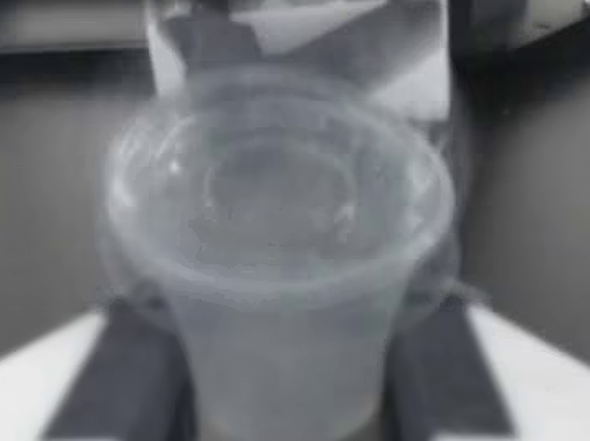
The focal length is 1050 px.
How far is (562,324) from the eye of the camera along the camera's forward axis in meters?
0.322

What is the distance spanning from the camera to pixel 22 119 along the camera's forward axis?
0.466 m

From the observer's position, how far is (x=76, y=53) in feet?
1.713

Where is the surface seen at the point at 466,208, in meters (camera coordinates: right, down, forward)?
(0.062, -0.004, 0.382)

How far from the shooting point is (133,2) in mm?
594

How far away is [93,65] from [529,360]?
450mm

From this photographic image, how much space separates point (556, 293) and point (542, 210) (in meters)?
0.049

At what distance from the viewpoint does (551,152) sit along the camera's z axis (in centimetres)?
41.3

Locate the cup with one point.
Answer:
[281,220]

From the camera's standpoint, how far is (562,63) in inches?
18.92

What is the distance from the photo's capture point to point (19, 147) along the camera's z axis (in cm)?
44.4

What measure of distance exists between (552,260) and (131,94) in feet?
0.707

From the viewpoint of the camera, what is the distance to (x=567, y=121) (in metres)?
0.434

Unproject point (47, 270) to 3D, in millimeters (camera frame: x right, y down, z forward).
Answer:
(-86, 17, 365)

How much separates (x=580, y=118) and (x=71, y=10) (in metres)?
0.295
